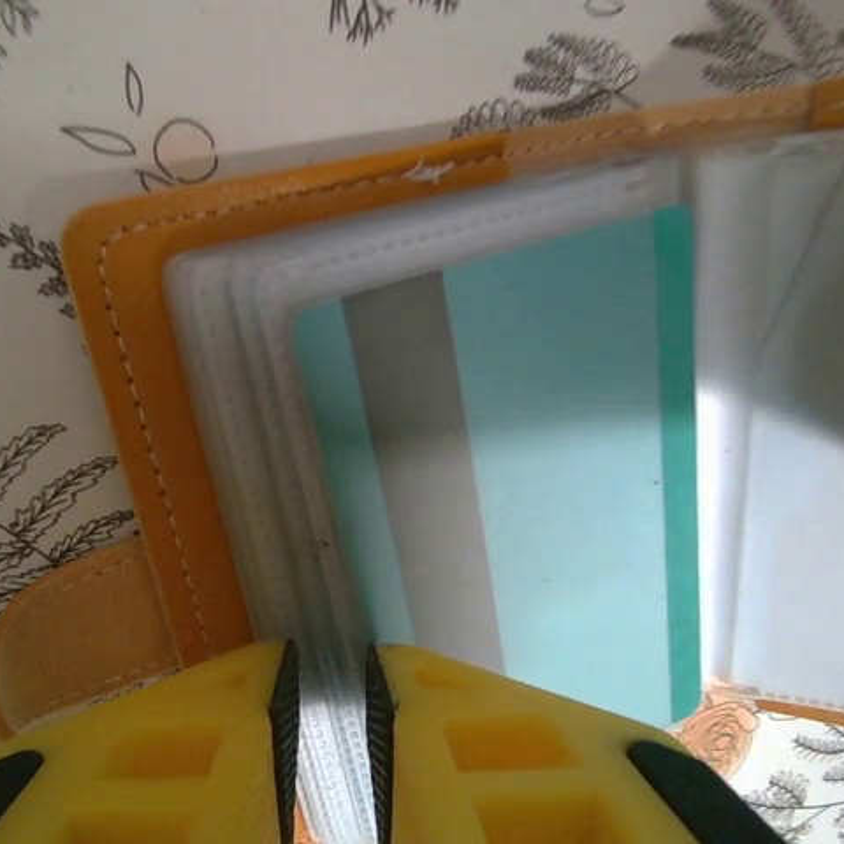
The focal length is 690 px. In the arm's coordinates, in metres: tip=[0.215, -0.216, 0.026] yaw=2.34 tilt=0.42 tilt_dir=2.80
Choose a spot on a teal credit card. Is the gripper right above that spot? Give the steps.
Teal credit card: pixel (547, 440)
Where the gripper would land: (335, 673)
Error right in the image: about 0.028 m
Error up in the image: about 0.031 m
Image right, in the arm's axes = (cos(yaw), sin(yaw)) = (cos(2.34), sin(2.34)) = (-0.696, 0.718)
Image up, in the arm's axes = (-sin(yaw), cos(yaw)) = (-0.718, -0.696)
Move = error right * image right + error up * image up = 0.028 * (-0.696, 0.718) + 0.031 * (-0.718, -0.696) = (-0.042, -0.001) m
Target = tip + move = (0.215, -0.216) + (-0.042, -0.001) = (0.173, -0.217) m
Length of the move = sqrt((-0.042)^2 + (-0.001)^2) = 0.042 m
Lined up (within 0.02 m)? 0.042 >= 0.02, so no
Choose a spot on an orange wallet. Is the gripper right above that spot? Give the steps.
Orange wallet: pixel (152, 440)
Where the gripper would land: (335, 673)
Error right in the image: about -0.021 m
Error up in the image: about 0.034 m
Image right, in the arm's axes = (cos(yaw), sin(yaw)) = (cos(2.34), sin(2.34)) = (-0.696, 0.718)
Image up, in the arm's axes = (-sin(yaw), cos(yaw)) = (-0.718, -0.696)
Move = error right * image right + error up * image up = -0.021 * (-0.696, 0.718) + 0.034 * (-0.718, -0.696) = (-0.010, -0.039) m
Target = tip + move = (0.215, -0.216) + (-0.010, -0.039) = (0.205, -0.255) m
Length of the move = sqrt((-0.010)^2 + (-0.039)^2) = 0.040 m
Lined up (within 0.02 m)? 0.040 >= 0.02, so no
